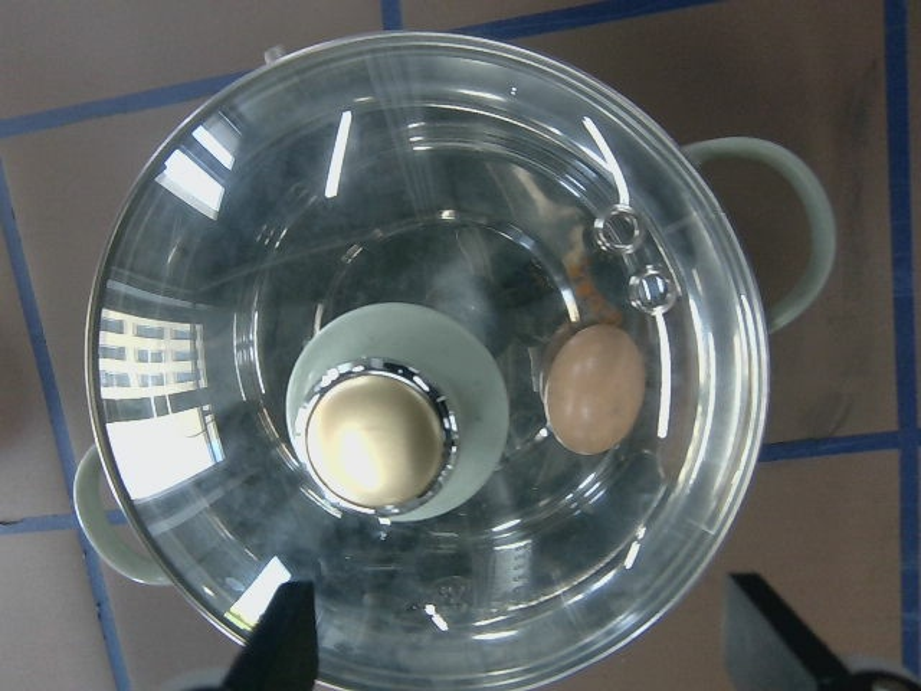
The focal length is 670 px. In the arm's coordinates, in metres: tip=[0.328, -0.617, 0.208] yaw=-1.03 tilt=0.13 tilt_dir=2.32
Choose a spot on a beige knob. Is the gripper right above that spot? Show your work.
Beige knob: pixel (376, 435)
Going straight down, the gripper lands at: (533, 429)
Gap right in the picture ≈ -0.037 m
Gap up in the picture ≈ 0.034 m
Picture right, in the arm's axes = (cos(yaw), sin(yaw)) = (cos(-1.03), sin(-1.03)) = (0.515, -0.857)
Picture up, in the arm's axes = (-sin(yaw), cos(yaw)) = (0.857, 0.515)
Move = gap right × picture right + gap up × picture up = -0.037 × (0.515, -0.857) + 0.034 × (0.857, 0.515) = (0.010, 0.049) m
Target = tip + move = (0.328, -0.617) + (0.010, 0.049) = (0.338, -0.568) m
Length of the move = √(0.010² + 0.049²) = 0.050 m
Lined up (within 0.02 m)? 0.050 ≥ 0.02, so no
